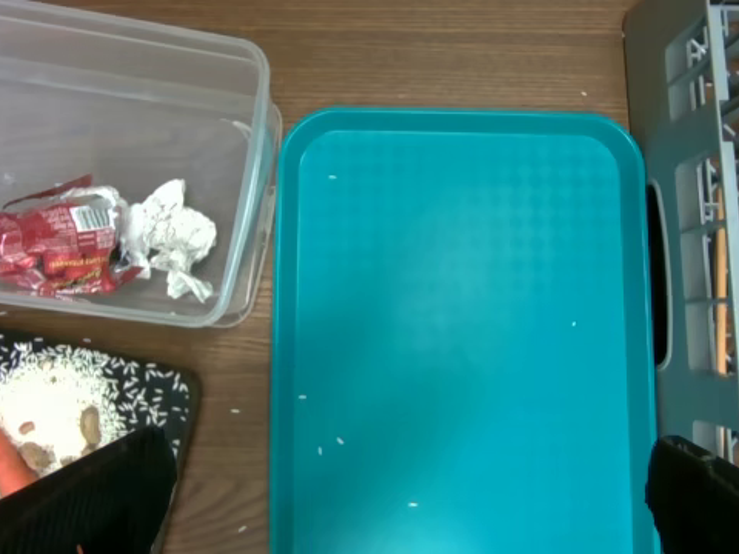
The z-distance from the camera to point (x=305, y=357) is 40.6 centimeters.
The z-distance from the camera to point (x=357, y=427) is 39.9 centimeters.
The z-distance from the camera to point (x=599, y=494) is 38.9 centimeters.
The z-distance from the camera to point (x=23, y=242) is 37.6 centimeters.
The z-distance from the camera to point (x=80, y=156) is 42.6 centimeters.
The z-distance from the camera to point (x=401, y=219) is 41.5 centimeters.
